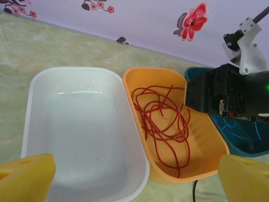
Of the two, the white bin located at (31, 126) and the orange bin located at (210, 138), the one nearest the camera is the white bin.
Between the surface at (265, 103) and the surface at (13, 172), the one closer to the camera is the surface at (13, 172).
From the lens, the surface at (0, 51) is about 37.9 centimeters away.
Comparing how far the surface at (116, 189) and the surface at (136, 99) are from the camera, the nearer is the surface at (116, 189).
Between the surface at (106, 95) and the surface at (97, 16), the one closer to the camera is the surface at (106, 95).
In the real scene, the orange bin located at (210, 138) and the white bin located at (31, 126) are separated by 31.4 centimeters, point to point.
